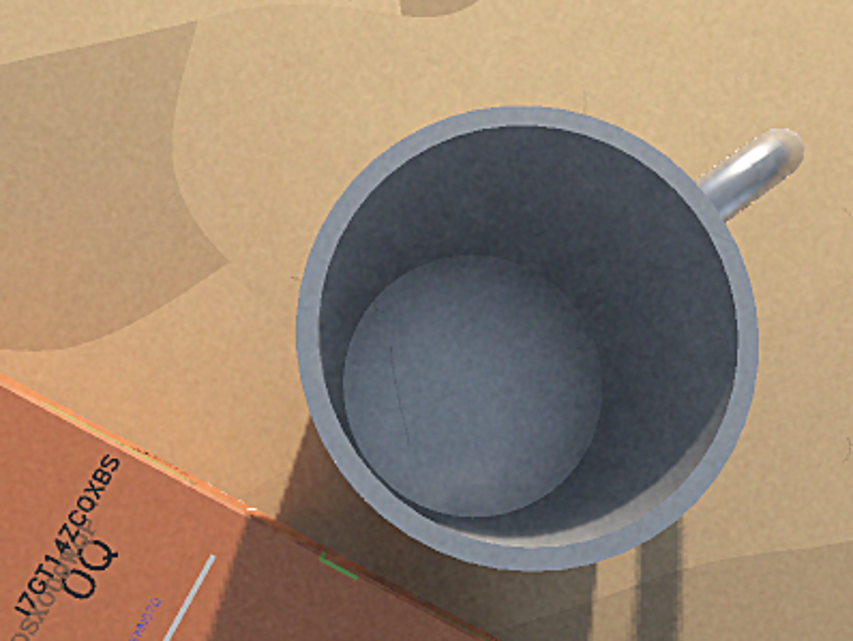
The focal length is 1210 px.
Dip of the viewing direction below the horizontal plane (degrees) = 80
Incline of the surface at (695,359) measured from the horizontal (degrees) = 88
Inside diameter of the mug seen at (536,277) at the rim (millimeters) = 72
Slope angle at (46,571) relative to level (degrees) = 0
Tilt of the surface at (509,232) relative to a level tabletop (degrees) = 86
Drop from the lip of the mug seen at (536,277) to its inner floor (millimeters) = 88
